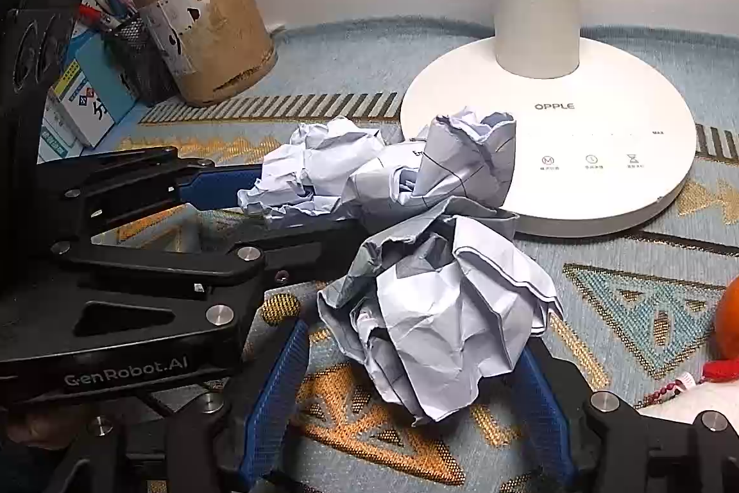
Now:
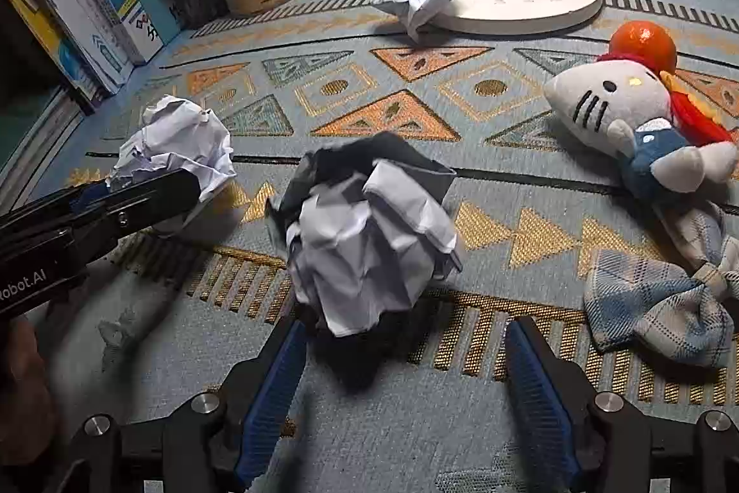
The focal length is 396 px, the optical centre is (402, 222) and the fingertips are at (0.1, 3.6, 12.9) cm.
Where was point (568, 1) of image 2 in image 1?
[651, 170]
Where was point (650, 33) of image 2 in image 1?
out of view
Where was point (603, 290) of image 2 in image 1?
out of view
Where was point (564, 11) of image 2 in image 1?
[650, 197]
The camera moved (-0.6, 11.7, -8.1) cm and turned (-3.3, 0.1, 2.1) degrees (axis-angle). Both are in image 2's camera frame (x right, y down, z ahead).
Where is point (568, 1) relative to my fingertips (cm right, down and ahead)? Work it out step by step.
Match in image 1: (651, 170)
Lens distortion: too large to triangulate
Estimated depth ≈ 22.4 cm
Right of the camera ≈ 11.4 cm
Down from the camera ≈ -15.2 cm
From the fingertips = (right, down, depth) - fingertips = (11.4, -15.2, 22.4) - (0.1, 3.6, 12.9) = (11.3, -18.8, 9.5) cm
Would closing now pinch that exact spot? no
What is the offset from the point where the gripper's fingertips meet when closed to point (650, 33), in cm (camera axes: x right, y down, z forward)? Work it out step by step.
Match in image 1: out of view, so can't triangulate
Estimated depth ≈ 15.6 cm
Right of the camera ≈ 12.7 cm
Down from the camera ≈ -9.6 cm
From the fingertips = (right, down, depth) - fingertips = (12.7, -9.6, 15.6) - (0.1, 3.6, 12.9) = (12.6, -13.2, 2.7) cm
Would closing now pinch that exact spot? no
